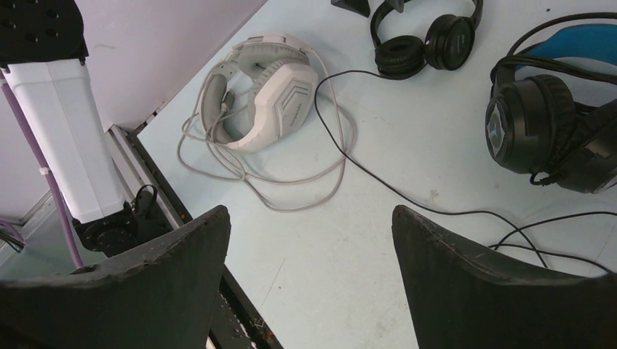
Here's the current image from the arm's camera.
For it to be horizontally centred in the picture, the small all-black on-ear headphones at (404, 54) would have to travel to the left.
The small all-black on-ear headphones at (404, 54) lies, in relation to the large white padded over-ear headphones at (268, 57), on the right side of it in the image.
